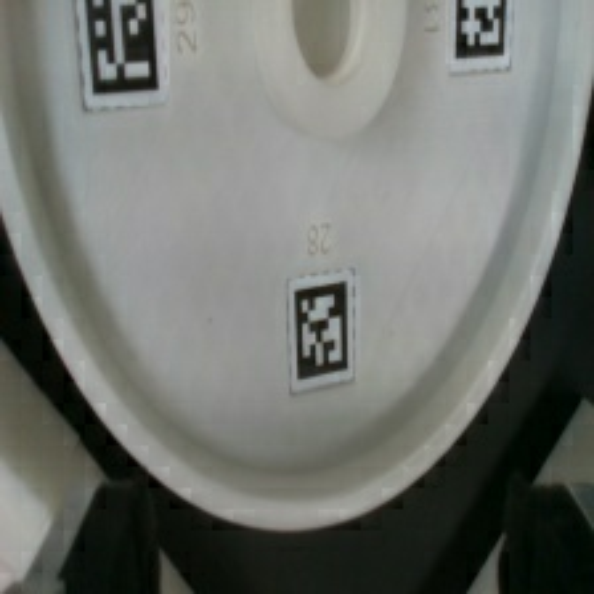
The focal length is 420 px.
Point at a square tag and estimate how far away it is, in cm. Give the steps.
Pixel: (322, 308)
Endpoints: (290, 331), (354, 331)
Size in the image = 354 − 290 = 64 px
Actual size ≈ 2.4 cm
Depth = focal length × actual size ÷ size in the image = 420 × 2.4 ÷ 64 = 15.8 cm
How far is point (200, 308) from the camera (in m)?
0.146
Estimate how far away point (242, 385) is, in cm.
15.2
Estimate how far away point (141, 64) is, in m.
0.133
